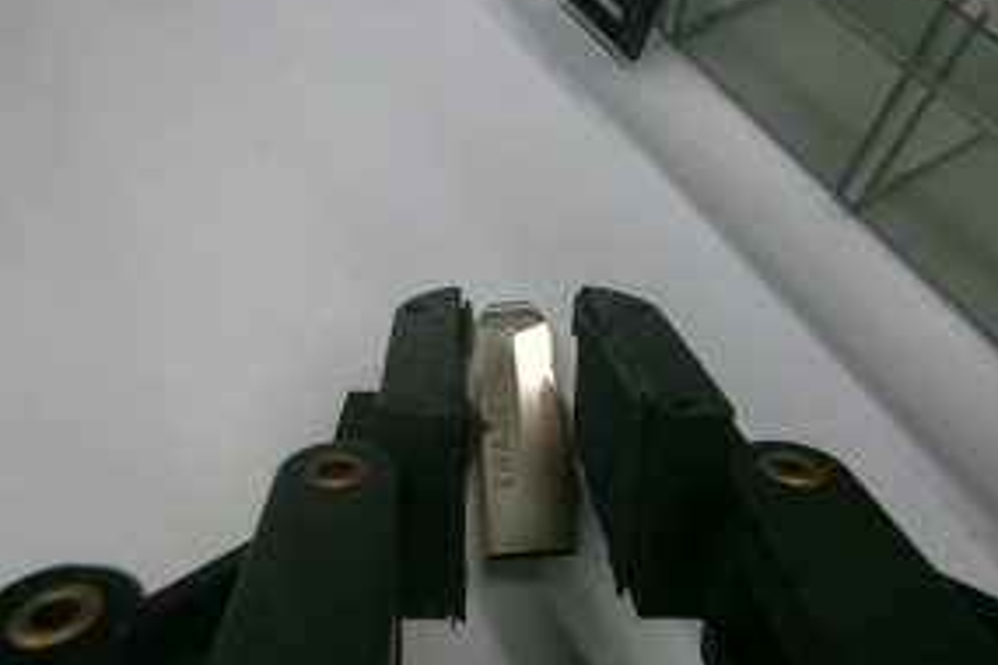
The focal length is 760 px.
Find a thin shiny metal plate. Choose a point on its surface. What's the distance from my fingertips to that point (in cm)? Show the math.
Where the fingertips would meet: pixel (517, 351), depth: about 11.2 cm
Thin shiny metal plate: pixel (523, 453), depth: about 9.6 cm
Forward = object depth - fingertip depth = 9.6 - 11.2 = -1.6 cm
Right of the fingertips: about 0.0 cm
Down from the fingertips: about 1.2 cm
Straight-line distance = sqrt(forward^2 + right^2 + down^2) = sqrt((-1.6)^2 + 0.0^2 + 1.2^2) = 2.0 cm
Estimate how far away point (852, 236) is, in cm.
12.7
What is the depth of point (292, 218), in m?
0.135
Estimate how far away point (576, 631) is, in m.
0.099
